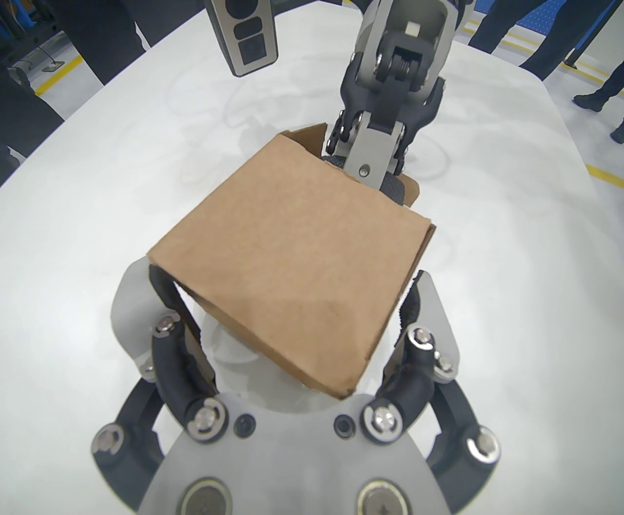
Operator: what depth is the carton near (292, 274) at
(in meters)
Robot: 0.094
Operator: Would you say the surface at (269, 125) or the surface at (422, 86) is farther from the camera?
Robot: surface at (269, 125)
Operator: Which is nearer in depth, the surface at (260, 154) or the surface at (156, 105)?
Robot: surface at (260, 154)
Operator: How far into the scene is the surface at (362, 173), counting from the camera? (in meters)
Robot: 0.114
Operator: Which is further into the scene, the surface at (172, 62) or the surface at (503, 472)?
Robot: surface at (172, 62)
